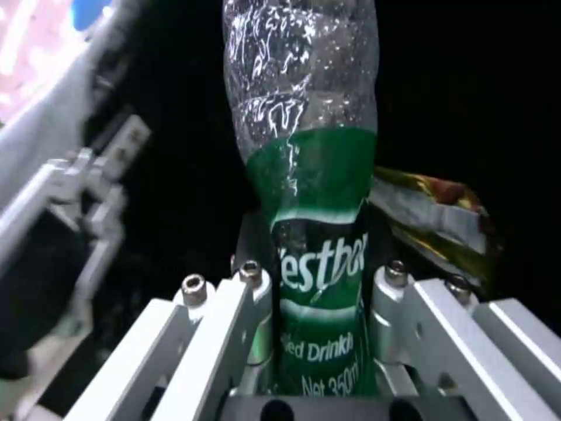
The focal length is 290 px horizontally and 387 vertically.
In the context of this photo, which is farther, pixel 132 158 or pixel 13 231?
pixel 132 158

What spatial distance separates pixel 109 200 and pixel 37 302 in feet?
0.19

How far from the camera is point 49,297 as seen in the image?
17.3 centimetres

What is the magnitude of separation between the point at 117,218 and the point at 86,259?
28mm

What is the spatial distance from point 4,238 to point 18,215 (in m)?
0.01

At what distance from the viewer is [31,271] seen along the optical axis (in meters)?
0.17

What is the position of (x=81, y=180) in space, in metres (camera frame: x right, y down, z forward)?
(-0.120, -0.013, 0.170)

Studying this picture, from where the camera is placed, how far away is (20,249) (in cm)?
16.1

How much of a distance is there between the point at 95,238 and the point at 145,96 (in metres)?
0.08

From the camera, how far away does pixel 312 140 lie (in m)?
0.09

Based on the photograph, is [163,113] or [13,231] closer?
[13,231]

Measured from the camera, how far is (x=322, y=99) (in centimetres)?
9.1

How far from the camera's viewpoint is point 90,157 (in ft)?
0.57

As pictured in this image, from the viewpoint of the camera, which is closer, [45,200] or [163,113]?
[45,200]

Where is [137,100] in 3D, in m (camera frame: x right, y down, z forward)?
(-0.094, -0.054, 0.186)

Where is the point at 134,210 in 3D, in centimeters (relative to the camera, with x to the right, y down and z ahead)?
(-10.6, 0.0, 20.6)

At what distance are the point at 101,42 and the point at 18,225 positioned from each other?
0.294ft

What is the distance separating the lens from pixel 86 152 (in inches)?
6.75

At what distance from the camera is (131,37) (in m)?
0.17

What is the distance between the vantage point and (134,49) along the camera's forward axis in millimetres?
172
